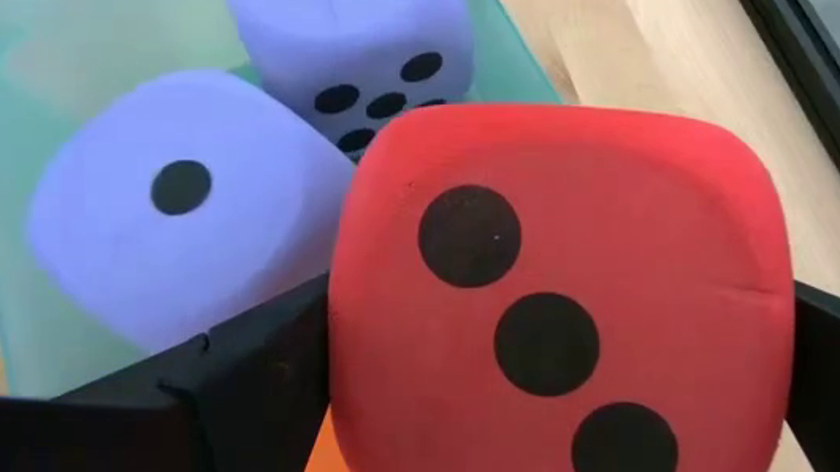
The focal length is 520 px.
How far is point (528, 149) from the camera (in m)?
0.08
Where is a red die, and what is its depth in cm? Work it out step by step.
Location: (557, 295)
Edges: (332, 294), (791, 294)
Size in pixels = 791 − 332 = 459 px
Actual size ≈ 7.5 cm
Distance = focal length × actual size / size in pixels = 520 × 7.5 / 459 = 8.5 cm
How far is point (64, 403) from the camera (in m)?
0.04
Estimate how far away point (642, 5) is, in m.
0.28
